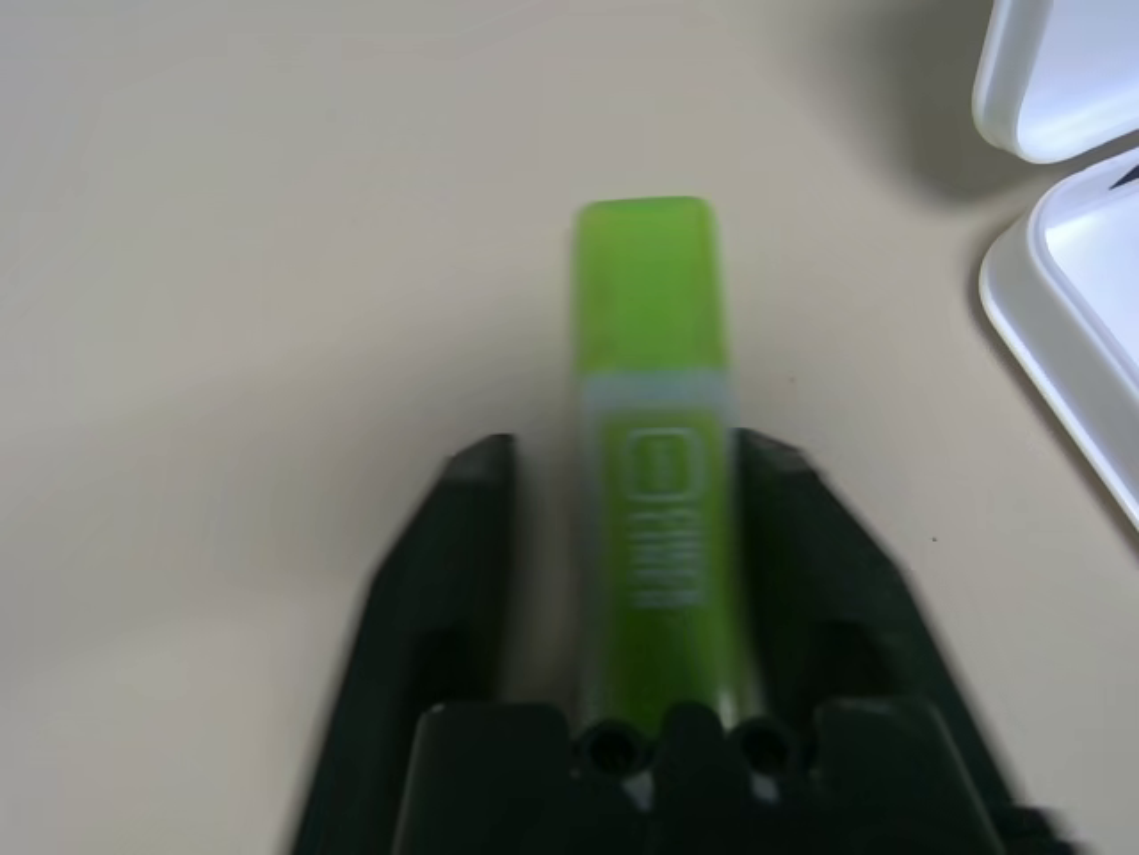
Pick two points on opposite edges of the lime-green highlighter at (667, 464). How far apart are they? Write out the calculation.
True span ≈ 2.3 cm
Opposite edges: (583, 467), (733, 463)
Span in the image = sqrt((733 - 583)^2 + (467 - 463)^2) = 150 px
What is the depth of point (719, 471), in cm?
10.4
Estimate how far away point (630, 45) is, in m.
0.15
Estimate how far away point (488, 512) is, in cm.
9.4
